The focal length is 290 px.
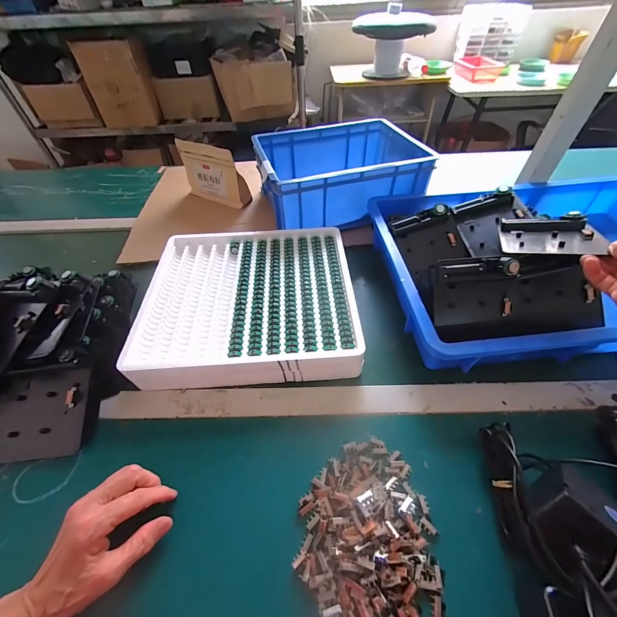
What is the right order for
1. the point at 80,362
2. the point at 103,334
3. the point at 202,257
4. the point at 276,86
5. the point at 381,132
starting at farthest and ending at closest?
the point at 276,86
the point at 381,132
the point at 202,257
the point at 103,334
the point at 80,362

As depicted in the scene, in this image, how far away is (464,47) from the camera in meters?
1.72

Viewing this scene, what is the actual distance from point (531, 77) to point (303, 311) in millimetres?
2001

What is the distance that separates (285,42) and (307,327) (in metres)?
1.65

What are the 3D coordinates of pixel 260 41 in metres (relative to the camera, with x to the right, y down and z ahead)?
(-0.273, -1.523, 1.630)

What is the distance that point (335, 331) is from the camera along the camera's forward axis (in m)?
0.40

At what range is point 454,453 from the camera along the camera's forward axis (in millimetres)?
332

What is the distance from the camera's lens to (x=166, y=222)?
0.69 metres

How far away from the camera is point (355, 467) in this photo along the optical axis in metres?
0.32

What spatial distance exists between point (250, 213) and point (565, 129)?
643 mm

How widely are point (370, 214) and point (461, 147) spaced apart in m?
1.68

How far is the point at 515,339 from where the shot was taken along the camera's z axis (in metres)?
0.36

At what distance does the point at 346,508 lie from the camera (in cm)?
28.4

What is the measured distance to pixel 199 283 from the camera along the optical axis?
476 millimetres

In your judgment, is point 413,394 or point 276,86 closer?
point 413,394

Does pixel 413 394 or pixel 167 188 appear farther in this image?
pixel 167 188

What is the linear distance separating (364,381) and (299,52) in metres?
1.67

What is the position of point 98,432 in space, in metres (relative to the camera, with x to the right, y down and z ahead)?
(-0.265, 0.156, 0.360)

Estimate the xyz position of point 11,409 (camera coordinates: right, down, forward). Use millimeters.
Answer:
(-384, 130, 369)

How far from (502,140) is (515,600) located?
2.16 m

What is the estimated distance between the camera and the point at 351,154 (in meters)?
0.76

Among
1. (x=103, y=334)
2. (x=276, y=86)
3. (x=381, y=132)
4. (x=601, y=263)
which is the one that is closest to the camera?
(x=601, y=263)
